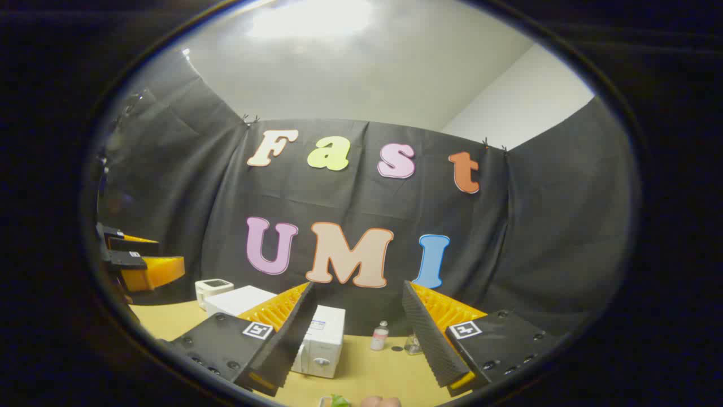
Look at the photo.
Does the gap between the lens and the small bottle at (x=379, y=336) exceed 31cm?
yes

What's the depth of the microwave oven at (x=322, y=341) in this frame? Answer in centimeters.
33.2

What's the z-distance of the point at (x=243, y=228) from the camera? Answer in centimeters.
78.3

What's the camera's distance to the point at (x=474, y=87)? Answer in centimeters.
137.7

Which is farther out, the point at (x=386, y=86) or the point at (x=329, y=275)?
point at (x=386, y=86)

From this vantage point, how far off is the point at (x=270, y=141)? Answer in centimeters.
95.3

